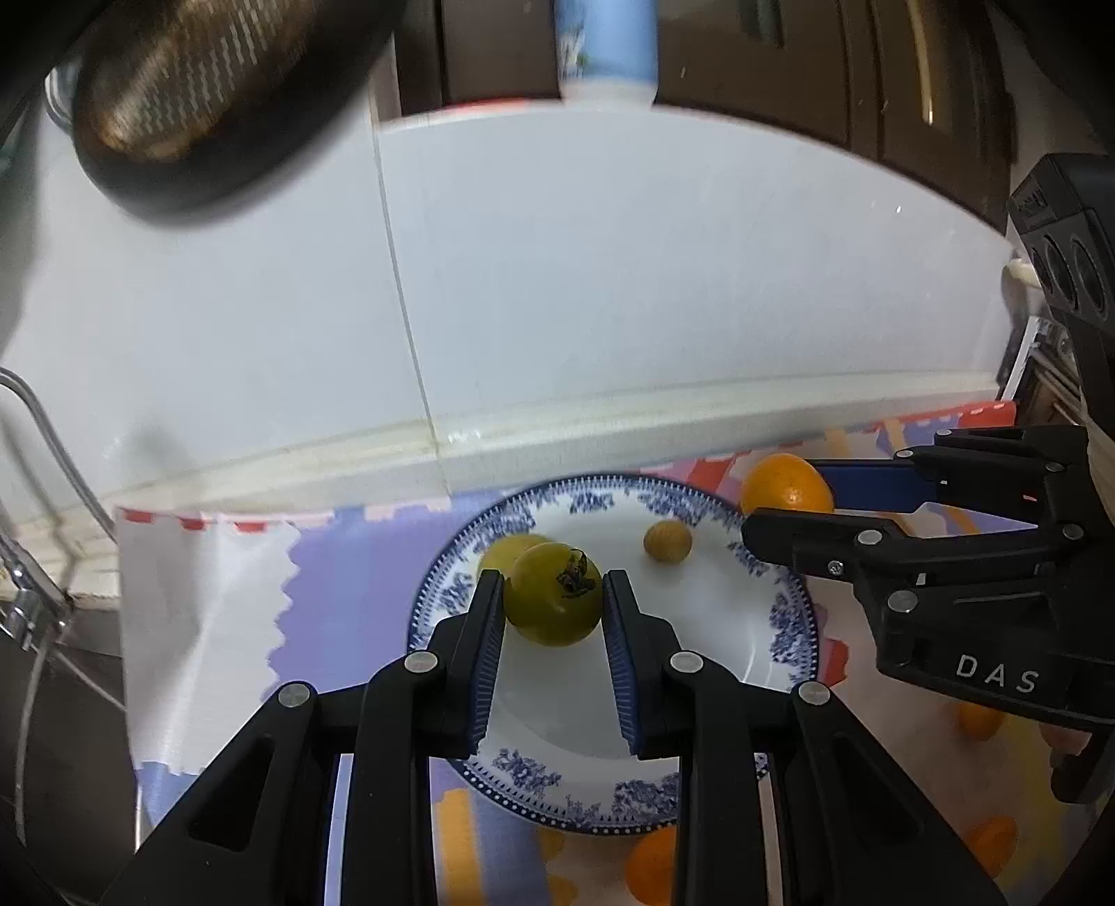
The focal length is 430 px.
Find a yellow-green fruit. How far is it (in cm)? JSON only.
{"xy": [551, 592], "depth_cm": 10.0}
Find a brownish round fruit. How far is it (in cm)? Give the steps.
Pixel: (667, 539)
Opposite edges: (667, 520), (667, 563)
Size in the image = 563 − 520 = 43 px
True size ≈ 2.5 cm
Depth = focal length × true size / size in the image = 430 × 2.5 / 43 = 25.0 cm
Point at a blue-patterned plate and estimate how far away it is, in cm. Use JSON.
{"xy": [555, 759], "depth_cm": 15.9}
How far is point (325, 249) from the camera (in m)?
0.185
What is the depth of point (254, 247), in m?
0.171
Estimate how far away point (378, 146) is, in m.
0.156
